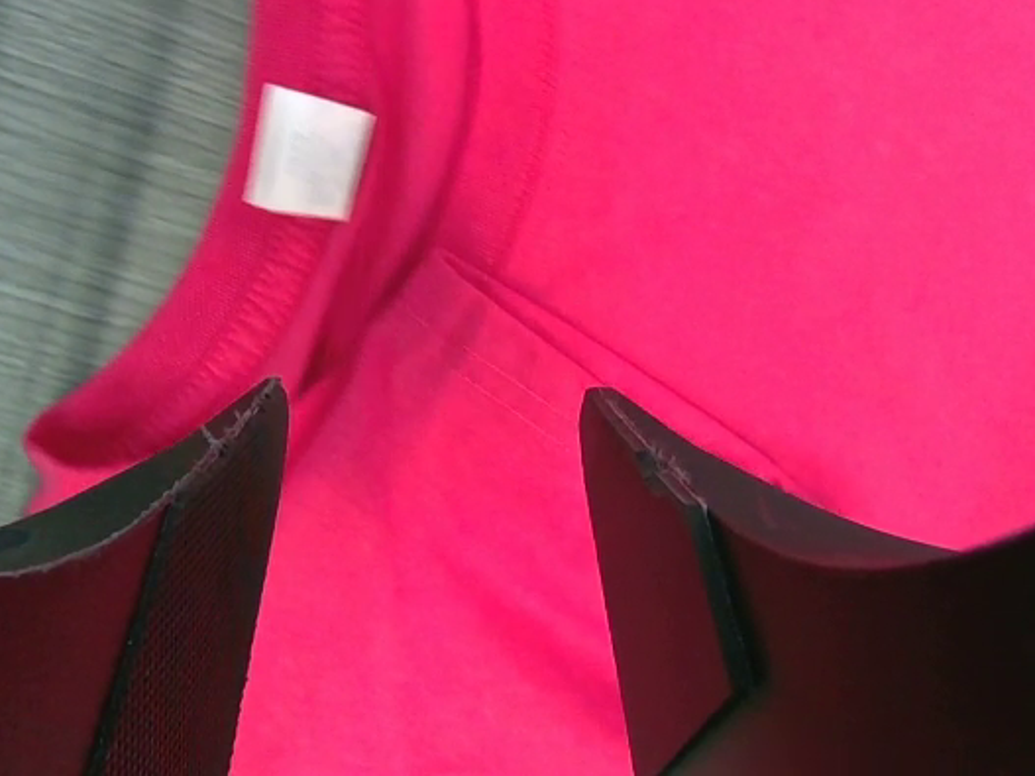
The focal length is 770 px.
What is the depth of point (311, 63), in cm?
17.7
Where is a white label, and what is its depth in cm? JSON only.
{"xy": [309, 138], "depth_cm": 16.3}
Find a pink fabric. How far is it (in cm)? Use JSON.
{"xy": [727, 109], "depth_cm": 20.0}
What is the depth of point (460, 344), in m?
0.19
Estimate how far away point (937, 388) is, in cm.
22.1
